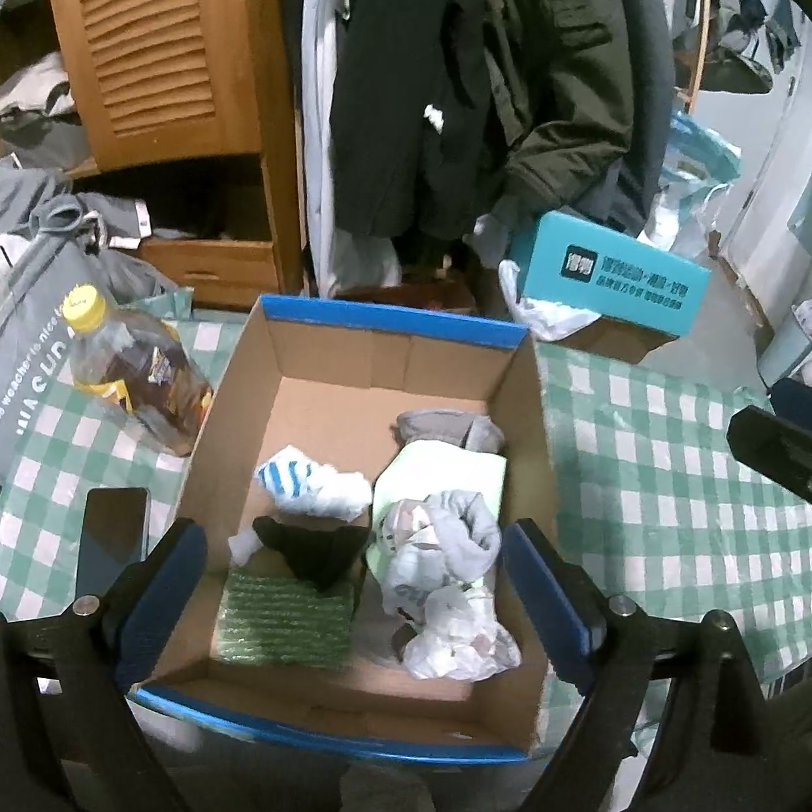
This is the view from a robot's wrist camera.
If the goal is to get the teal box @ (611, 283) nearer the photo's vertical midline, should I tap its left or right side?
right
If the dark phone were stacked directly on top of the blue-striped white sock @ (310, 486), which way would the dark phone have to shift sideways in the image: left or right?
right
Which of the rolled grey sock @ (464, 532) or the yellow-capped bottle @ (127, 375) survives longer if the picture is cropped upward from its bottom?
the yellow-capped bottle
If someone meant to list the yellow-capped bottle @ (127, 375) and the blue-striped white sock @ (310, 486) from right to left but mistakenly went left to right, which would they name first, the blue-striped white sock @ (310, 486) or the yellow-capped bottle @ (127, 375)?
the yellow-capped bottle
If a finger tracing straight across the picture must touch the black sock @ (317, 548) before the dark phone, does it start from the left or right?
right
